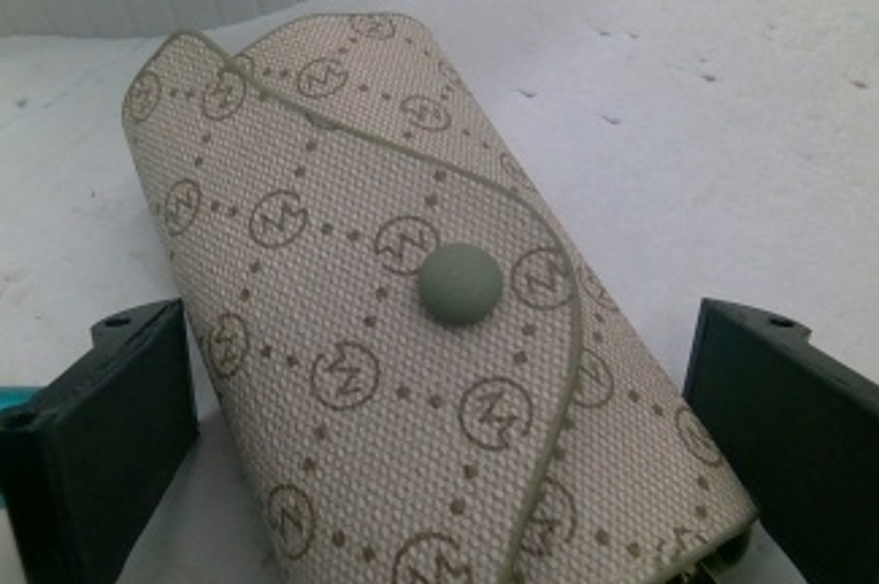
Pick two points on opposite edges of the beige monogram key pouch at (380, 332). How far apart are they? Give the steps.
True span ~ 5.0 cm
Opposite edges: (232, 428), (555, 221)
Apparent span = sqrt((555 - 232)**2 + (428 - 221)**2) = 384 px
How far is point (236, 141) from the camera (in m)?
0.086
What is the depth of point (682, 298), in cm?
10.8
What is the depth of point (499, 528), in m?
0.062
